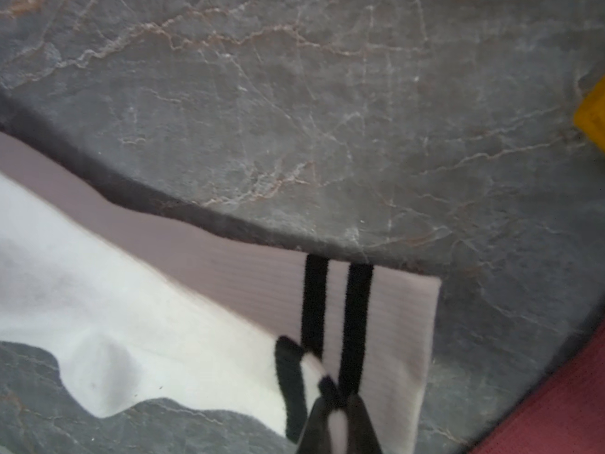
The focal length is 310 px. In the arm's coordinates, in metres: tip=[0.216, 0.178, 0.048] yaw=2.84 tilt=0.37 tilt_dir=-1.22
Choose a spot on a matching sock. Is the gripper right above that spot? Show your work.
Matching sock: pixel (392, 307)
Going straight down, the gripper lands at: (356, 357)
Error right in the picture ~ 0.013 m
Error up in the picture ~ 0.021 m
Picture right, in the arm's axes = (cos(yaw), sin(yaw)) = (cos(2.84), sin(2.84)) = (-0.955, 0.297)
Picture up, in the arm's axes = (-sin(yaw), cos(yaw)) = (-0.297, -0.955)
Move = error right * picture right + error up * picture up = 0.013 * (-0.955, 0.297) + 0.021 * (-0.297, -0.955) = (-0.019, -0.016) m
New position = tip + move = (0.216, 0.178) + (-0.019, -0.016) = (0.197, 0.162) m
Length of the move = sqrt((-0.019)**2 + (-0.016)**2) = 0.025 m
Lined up (within 0.02 m)? 0.025 >= 0.02, so no
